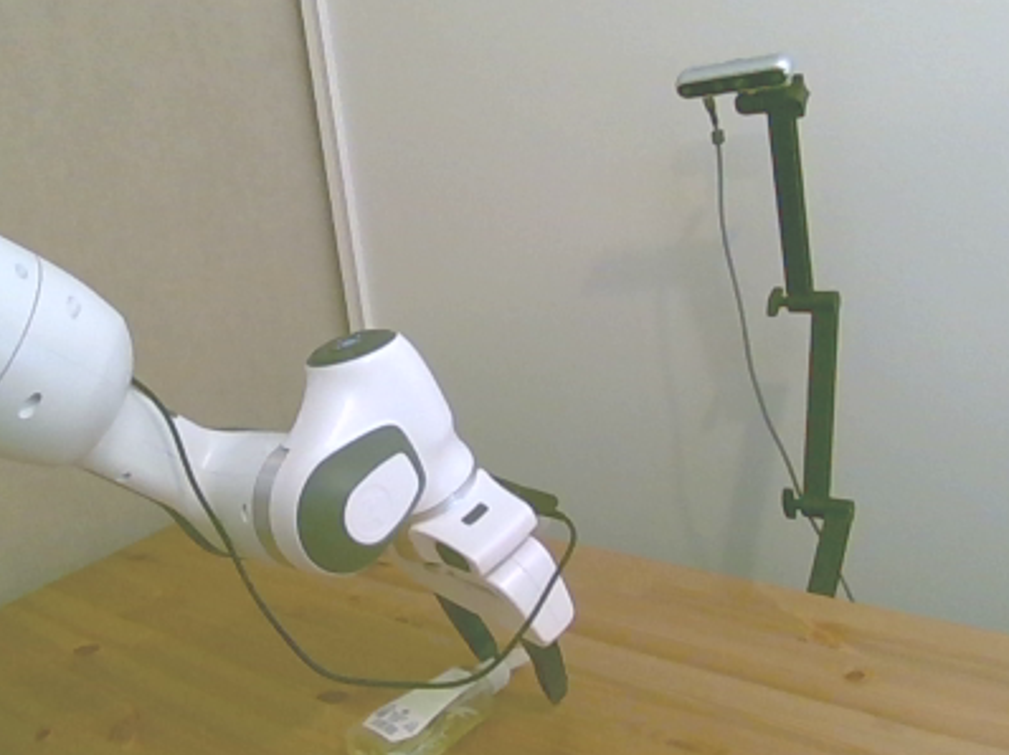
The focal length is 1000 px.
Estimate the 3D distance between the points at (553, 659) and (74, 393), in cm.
45.3
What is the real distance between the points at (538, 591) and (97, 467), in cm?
31.9
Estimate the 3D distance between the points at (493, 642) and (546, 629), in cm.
16.9
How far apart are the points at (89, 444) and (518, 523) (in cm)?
31.0
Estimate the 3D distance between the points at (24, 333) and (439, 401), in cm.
31.5
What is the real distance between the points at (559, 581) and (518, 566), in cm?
3.5
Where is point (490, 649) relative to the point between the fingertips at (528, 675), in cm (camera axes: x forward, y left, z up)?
2.6, 3.1, 1.4
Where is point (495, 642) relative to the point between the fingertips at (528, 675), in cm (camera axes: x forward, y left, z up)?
2.8, 2.6, 2.1
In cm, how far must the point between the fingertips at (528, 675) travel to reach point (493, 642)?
4.4
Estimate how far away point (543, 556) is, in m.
0.728
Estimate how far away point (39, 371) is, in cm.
50.7
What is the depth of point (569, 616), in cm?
73.8
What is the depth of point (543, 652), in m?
0.786
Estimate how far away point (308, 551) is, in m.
0.654
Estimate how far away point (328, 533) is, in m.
0.650
